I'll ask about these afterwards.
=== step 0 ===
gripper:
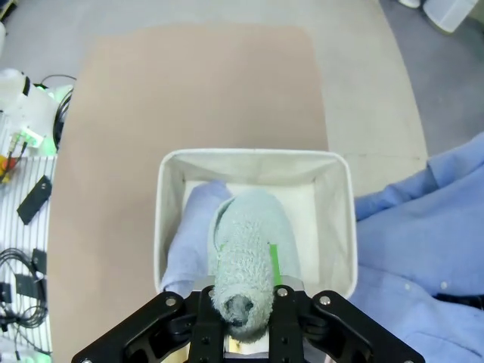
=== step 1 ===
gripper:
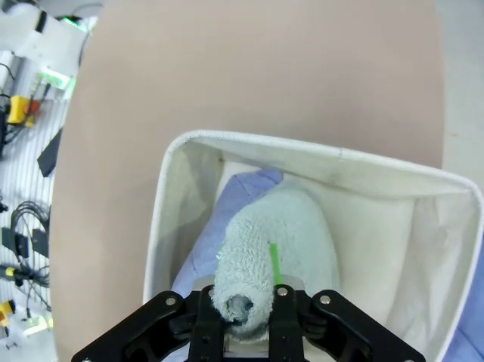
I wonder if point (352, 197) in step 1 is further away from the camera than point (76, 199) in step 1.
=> Nope.
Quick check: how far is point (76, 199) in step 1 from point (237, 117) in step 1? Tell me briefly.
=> A string stretched from point (76, 199) in step 1 to point (237, 117) in step 1 would measure 29.5 centimeters.
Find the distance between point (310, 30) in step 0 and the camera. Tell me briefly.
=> Point (310, 30) in step 0 sits 169.0 centimeters from the camera.
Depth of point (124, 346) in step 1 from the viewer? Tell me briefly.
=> The range from the camera to point (124, 346) in step 1 is 7.5 centimeters.
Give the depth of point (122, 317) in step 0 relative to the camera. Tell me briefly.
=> Measured from the camera, point (122, 317) in step 0 is 45.4 centimeters away.
